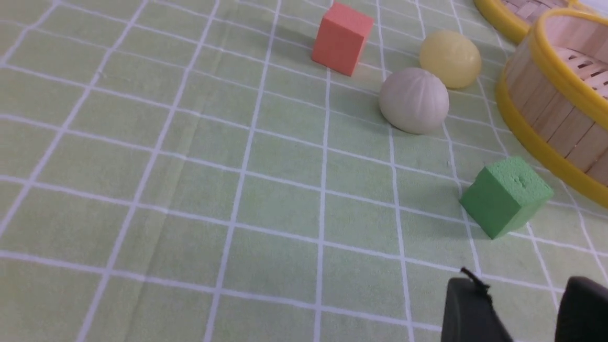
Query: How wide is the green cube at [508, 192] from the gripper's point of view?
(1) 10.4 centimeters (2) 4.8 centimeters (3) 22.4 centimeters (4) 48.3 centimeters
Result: 2
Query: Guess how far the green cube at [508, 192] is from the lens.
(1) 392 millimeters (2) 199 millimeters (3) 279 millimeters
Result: 3
